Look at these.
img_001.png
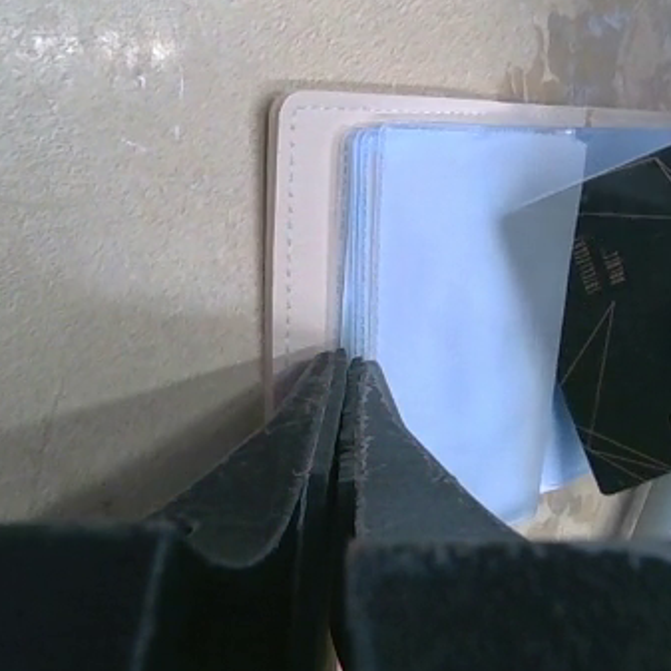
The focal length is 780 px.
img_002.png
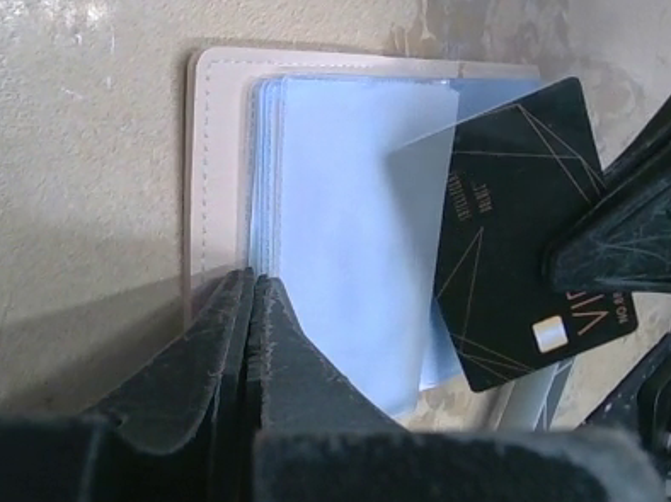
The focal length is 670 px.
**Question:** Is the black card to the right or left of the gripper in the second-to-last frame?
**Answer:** Right.

